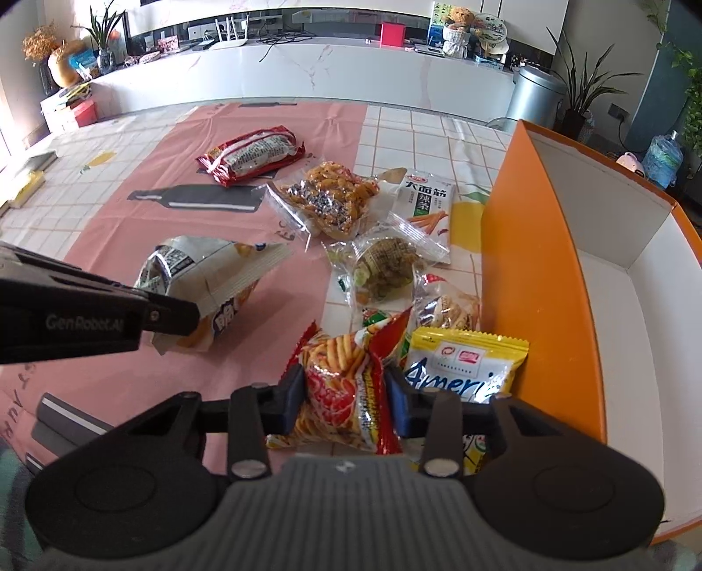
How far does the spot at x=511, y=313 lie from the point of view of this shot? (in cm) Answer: Roughly 18.1 centimeters.
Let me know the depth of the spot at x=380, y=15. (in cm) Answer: The camera is 127.3 centimeters from the spot at x=380, y=15.
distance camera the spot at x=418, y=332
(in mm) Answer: It's about 183 millimeters away.
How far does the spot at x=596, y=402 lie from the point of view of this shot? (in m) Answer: Its depth is about 0.082 meters.
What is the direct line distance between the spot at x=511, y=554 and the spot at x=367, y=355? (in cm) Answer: approx 9.7 centimeters
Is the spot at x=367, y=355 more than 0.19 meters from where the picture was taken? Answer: No
